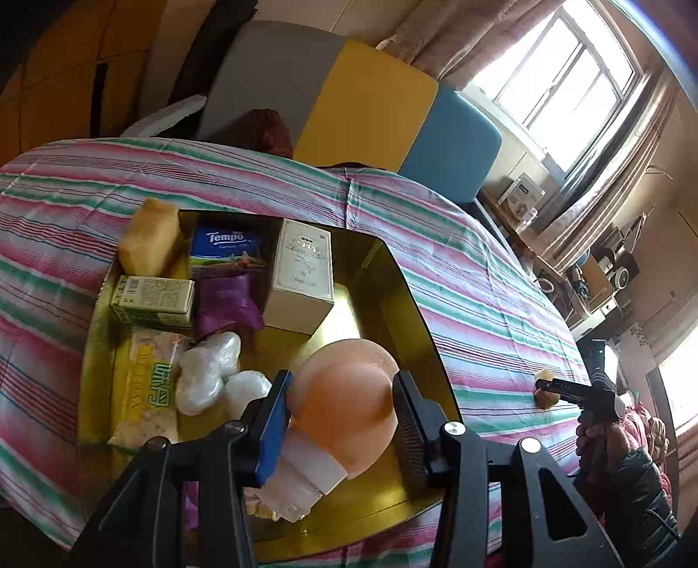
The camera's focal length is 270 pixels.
Which one is more distant from the lens: the purple wrapper located at <227, 302> or the blue Tempo tissue pack located at <227, 249>?
Answer:
the blue Tempo tissue pack
Which one is more distant from the lens: the gold tray located at <393, 280> or the spot at <412, 128>?
Answer:
the spot at <412, 128>
Which one is more distant from the lens: the yellow packet located at <146, 385> or the striped tablecloth located at <480, 289>?
Answer:
the striped tablecloth
Which one is more distant from the lens: the pale sponge located at <151, 240> or the spot at <232, 448>?
Answer:
the pale sponge located at <151, 240>
Which one is more distant from the lens: the spot at <320, 366> or the white carton located at <301, 275>?
Answer:
the white carton located at <301, 275>
Which one is more distant from the lens: the spot at <195, 171> or the spot at <272, 95>?
Answer:
the spot at <272, 95>
Which of these two is further from the camera: the spot at <427, 132>, the spot at <229, 519>?
Answer:
the spot at <427, 132>
